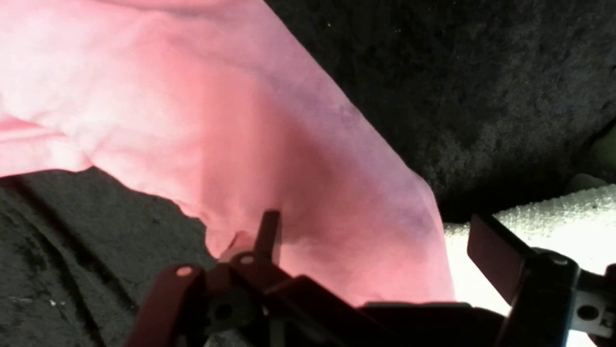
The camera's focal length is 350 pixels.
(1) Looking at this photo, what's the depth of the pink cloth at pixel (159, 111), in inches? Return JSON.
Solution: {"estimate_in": 6.5}
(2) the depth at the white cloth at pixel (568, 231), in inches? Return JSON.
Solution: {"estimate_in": 7.7}
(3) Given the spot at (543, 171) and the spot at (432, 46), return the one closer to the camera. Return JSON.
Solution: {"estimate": "spot at (432, 46)"}
